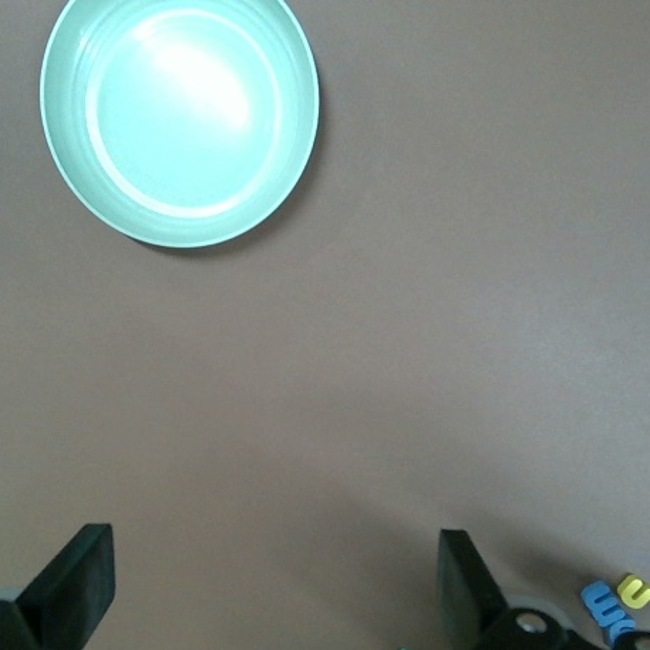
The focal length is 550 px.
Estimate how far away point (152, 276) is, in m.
0.43
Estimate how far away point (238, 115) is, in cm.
40.2
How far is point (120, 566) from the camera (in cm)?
48.7
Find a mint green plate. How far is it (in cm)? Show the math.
Pixel: (182, 105)
Edge pixels: (43, 123), (317, 123)
Size in the image = 317 - 43 = 274 px
Actual size ≈ 19.7 cm
Distance = focal length · actual size / size in the image = 550 · 19.7 / 274 = 39.5 cm
